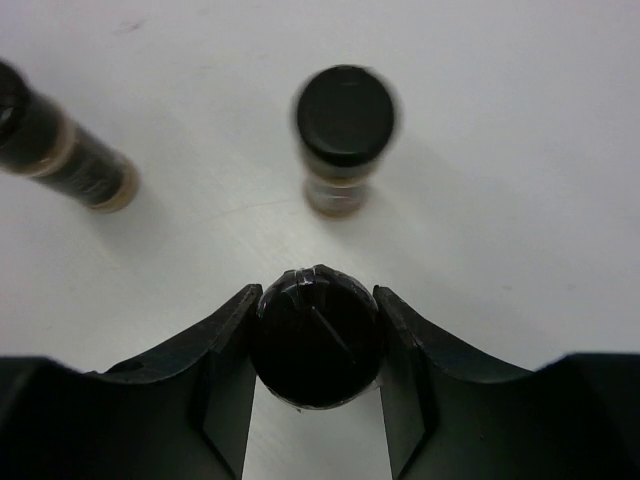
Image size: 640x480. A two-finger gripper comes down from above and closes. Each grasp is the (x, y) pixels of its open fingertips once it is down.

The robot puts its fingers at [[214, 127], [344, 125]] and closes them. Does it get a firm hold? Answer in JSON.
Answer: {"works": false, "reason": "finger_hits_object"}

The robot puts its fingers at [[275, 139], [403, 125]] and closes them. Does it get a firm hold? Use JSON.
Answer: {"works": true}

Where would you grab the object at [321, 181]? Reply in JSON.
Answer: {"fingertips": [[273, 135], [411, 156]]}

